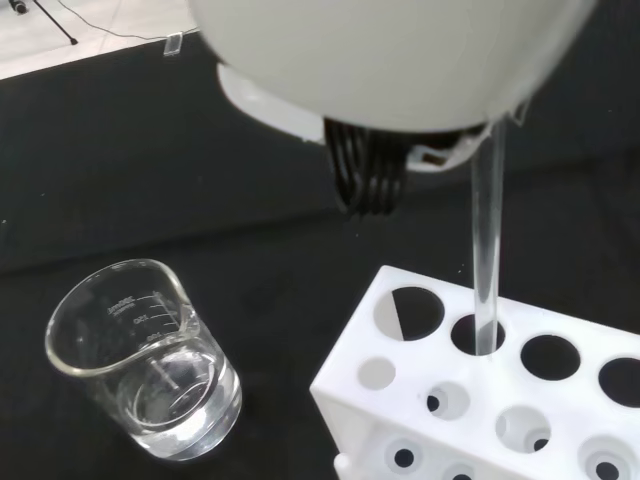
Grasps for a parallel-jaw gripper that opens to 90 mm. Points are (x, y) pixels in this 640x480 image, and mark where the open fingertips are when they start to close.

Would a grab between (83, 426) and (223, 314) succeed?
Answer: Yes

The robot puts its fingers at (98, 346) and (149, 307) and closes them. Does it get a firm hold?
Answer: No

